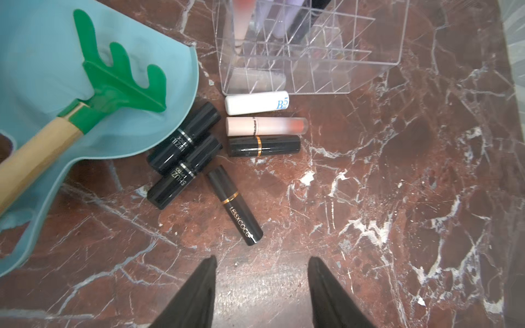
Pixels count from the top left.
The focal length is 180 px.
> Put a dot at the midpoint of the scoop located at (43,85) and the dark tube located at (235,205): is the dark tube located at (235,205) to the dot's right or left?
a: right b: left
a
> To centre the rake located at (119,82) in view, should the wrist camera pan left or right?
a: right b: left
b
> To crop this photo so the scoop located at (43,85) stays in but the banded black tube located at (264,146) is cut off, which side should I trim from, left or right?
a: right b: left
a
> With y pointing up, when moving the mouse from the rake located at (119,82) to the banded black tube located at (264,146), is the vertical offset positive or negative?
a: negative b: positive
a
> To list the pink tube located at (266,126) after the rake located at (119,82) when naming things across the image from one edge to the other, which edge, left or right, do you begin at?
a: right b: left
b
